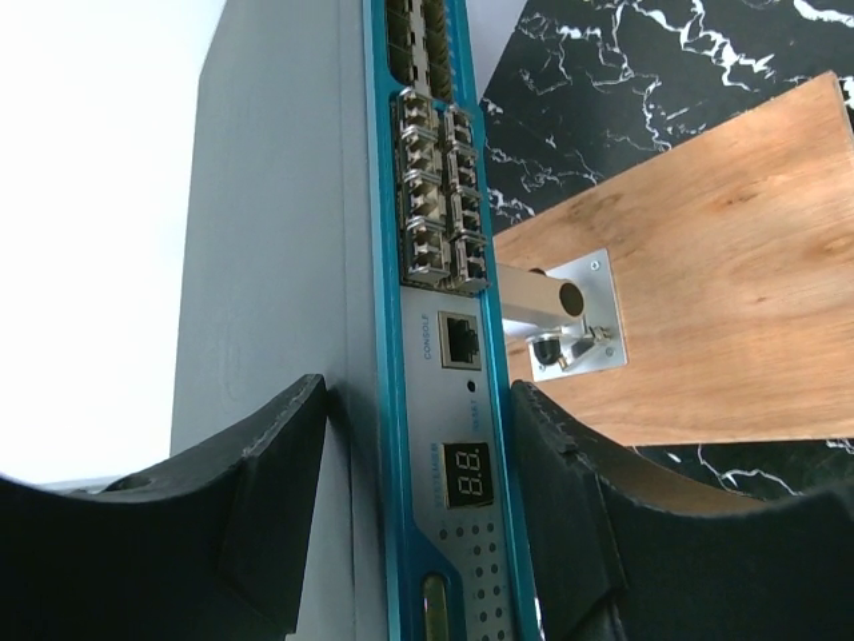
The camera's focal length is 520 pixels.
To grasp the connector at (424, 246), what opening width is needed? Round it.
My estimate is 0.01 meters.
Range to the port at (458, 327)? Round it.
It's 0.14 meters away.
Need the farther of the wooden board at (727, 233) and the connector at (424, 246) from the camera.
The wooden board is deeper.
